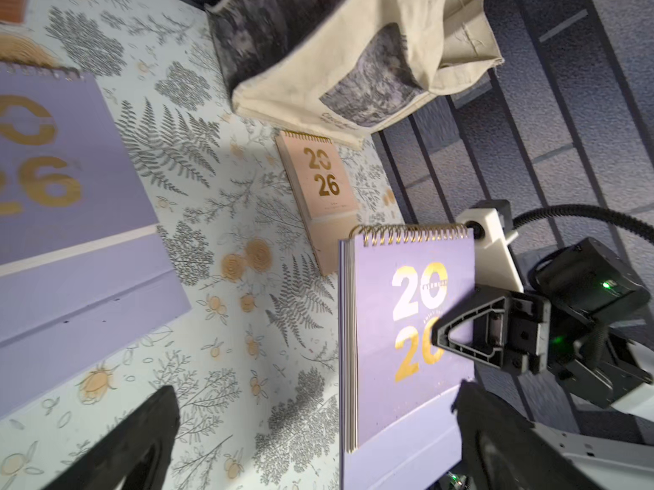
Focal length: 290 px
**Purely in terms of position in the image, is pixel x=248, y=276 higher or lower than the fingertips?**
higher

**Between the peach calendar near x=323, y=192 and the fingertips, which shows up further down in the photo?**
the fingertips

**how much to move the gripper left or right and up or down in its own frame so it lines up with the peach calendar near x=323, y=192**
1.4 centimeters to the right and 6.8 centimeters down

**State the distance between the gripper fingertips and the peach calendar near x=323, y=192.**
39.1 centimeters

